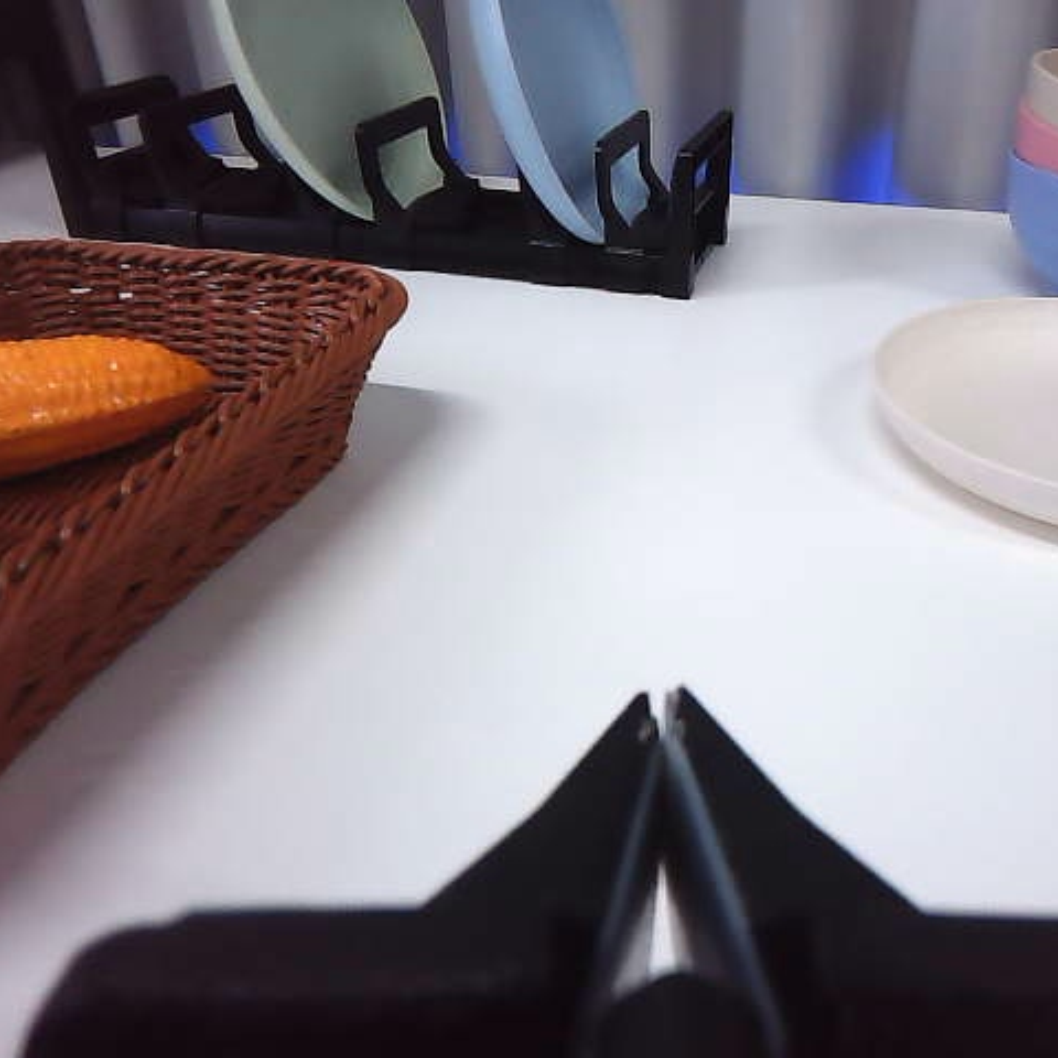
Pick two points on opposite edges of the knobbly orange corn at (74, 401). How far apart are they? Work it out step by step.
True span ≈ 4.3 cm
Edge pixels: (69, 339), (80, 457)
Span in pixels = √((80 − 69)² + (457 − 339)²) = 119 px
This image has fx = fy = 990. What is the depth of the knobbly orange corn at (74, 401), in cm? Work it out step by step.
Depth = focal length × true span / span in pixels = 990 × 4.3 / 119 = 35.8 cm
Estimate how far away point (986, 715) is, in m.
0.289
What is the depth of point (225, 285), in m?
0.413
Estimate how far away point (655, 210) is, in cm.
63.0
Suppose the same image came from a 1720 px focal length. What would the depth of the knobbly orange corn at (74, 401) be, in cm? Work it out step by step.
Depth = focal length × true span / span in pixels = 1720 × 4.3 / 119 = 62.2 cm
